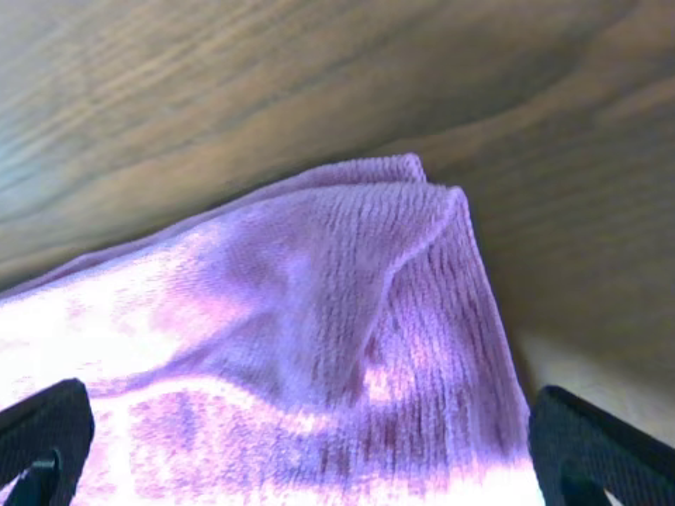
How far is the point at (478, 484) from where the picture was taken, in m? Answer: 0.117 m.
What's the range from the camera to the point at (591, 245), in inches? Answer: 4.9 in.
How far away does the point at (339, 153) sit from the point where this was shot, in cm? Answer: 14.8 cm.
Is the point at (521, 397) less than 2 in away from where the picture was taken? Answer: No.
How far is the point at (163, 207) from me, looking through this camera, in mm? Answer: 172 mm.
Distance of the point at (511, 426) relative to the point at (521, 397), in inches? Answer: 0.3 in.
